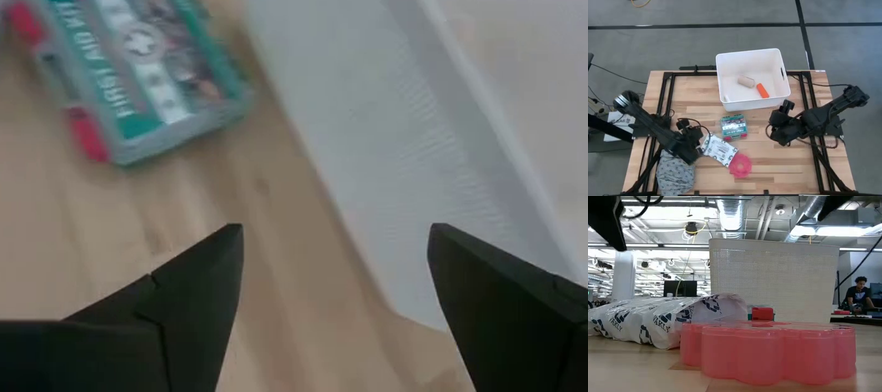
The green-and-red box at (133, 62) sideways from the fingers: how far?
Left: 13.1cm
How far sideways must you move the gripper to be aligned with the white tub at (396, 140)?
Right: 4.9cm
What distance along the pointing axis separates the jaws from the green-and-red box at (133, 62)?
20.7cm
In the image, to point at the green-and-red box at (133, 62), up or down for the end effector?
Up
